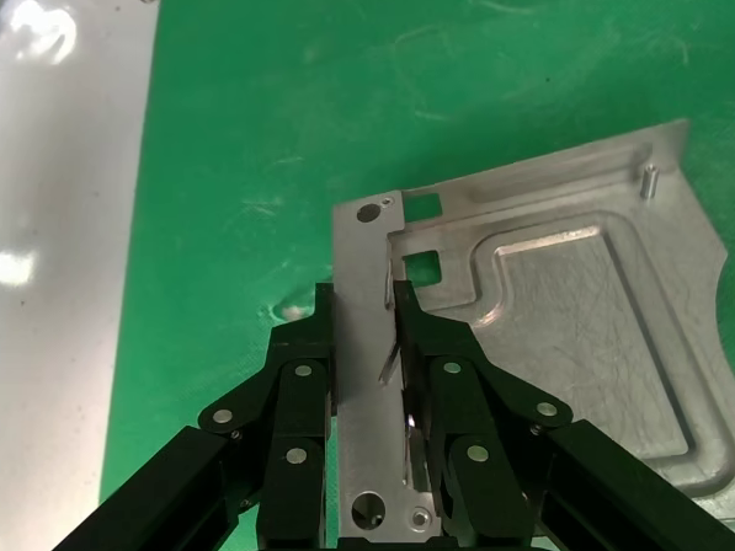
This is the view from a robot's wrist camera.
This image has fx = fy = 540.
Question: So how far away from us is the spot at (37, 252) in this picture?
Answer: 41.5cm.

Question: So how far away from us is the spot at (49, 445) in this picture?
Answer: 38.1cm.

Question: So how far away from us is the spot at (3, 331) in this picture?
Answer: 41.5cm.

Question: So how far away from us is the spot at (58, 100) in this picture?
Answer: 44.2cm.

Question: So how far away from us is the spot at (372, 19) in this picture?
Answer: 25.8cm.

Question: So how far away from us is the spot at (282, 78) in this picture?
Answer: 26.2cm.

